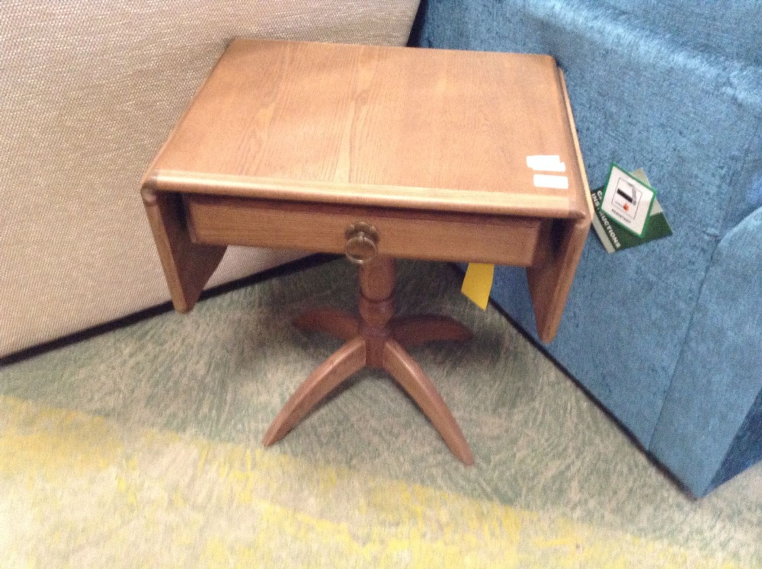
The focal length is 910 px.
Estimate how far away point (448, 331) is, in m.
1.509
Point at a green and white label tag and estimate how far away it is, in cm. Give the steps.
Location: (622, 235)
Edge pixels: (593, 225), (666, 219)
Span in pixels = √((666 − 593)² + (225 − 219)²) = 73 px
Real span ≈ 9.8 cm
Depth = focal length × real span ÷ span in pixels = 910 × 9.8 ÷ 73 = 122.2 cm
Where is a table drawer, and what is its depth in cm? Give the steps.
Location: (388, 224)
Edge pixels: (187, 218), (540, 242)
Span in pixels = √((540 − 187)² + (242 − 218)²) = 354 px
Real span ≈ 39.7 cm
Depth = focal length × real span ÷ span in pixels = 910 × 39.7 ÷ 354 = 102.1 cm
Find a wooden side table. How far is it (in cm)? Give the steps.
Location: (376, 186)
Edge pixels: (145, 177), (587, 195)
Span in pixels = √((587 − 145)² + (195 − 177)²) = 442 px
Real span ≈ 51.0 cm
Depth = focal length × real span ÷ span in pixels = 910 × 51.0 ÷ 442 = 105.0 cm
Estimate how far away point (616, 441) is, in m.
1.376
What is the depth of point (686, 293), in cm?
115.5
